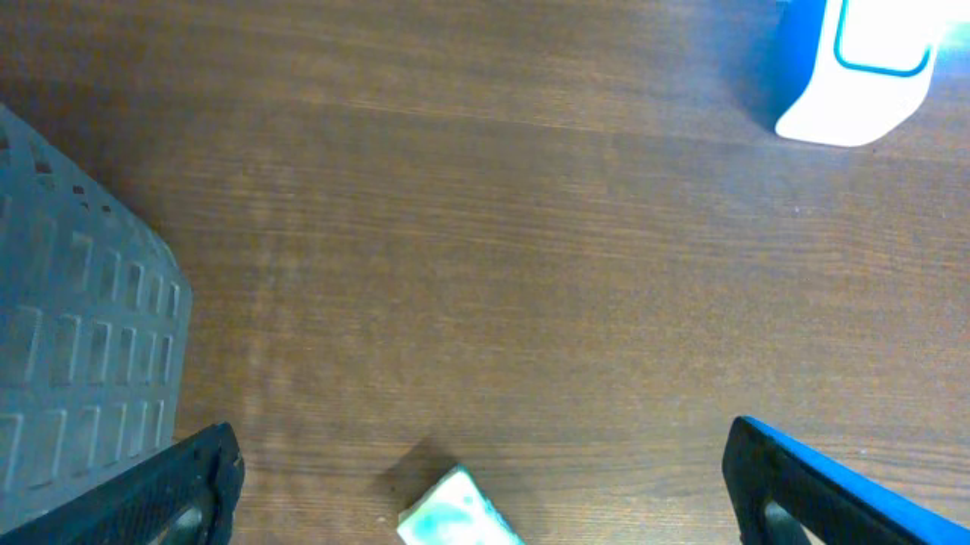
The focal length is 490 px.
am i left of the grey basket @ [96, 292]
Answer:
Nope
How far forward is the grey basket, measured from the fingertips along where the gripper points? Measure in m. A rough figure will do.
Answer:
0.12
